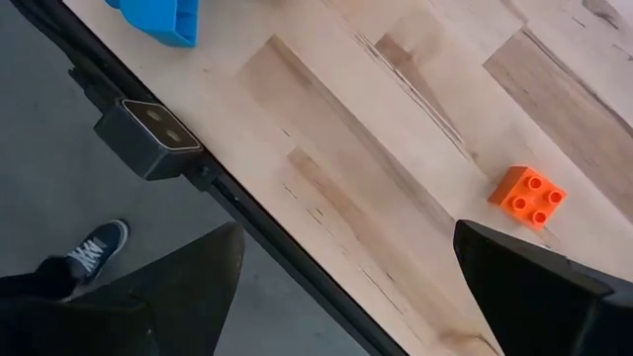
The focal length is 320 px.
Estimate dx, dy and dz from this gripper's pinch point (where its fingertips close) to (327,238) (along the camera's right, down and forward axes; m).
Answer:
(-0.007, 0.025, 0.128)

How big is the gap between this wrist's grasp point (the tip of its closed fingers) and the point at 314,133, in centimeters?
13.5

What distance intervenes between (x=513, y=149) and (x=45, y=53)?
51.56 inches

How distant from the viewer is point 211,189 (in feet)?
0.785

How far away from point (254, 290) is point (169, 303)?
1034 mm

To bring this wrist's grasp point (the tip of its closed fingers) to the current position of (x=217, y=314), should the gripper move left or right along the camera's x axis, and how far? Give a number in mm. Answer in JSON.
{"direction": "left", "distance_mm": 39}

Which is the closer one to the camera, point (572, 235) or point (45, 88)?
point (572, 235)

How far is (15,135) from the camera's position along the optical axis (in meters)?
1.007

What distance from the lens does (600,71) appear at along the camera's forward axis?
0.718ft

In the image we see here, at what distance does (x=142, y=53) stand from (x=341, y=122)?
15.5 centimetres

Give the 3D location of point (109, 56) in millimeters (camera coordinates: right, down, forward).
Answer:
(-159, -91, 236)

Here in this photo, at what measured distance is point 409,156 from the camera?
0.230 metres

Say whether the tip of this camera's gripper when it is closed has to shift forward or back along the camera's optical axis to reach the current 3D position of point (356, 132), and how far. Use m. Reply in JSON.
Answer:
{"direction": "forward", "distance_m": 0.121}

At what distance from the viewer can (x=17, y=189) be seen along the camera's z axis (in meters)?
1.018

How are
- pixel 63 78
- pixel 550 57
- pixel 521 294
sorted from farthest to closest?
pixel 63 78 > pixel 550 57 > pixel 521 294

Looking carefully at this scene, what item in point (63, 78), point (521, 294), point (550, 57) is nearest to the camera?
point (521, 294)

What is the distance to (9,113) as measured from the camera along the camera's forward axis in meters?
1.004

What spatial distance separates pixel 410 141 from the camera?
0.229m

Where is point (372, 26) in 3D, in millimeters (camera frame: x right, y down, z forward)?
(35, -108, 225)

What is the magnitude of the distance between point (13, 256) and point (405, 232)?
1.348 meters

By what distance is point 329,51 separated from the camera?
0.746 ft

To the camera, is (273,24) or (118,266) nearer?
(273,24)

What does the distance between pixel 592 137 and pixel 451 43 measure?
11.9cm

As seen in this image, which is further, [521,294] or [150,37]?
[150,37]

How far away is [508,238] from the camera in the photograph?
0.090 metres

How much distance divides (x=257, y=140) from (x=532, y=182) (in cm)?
18.9

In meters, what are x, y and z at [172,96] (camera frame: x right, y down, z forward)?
(-0.111, -0.062, 0.236)
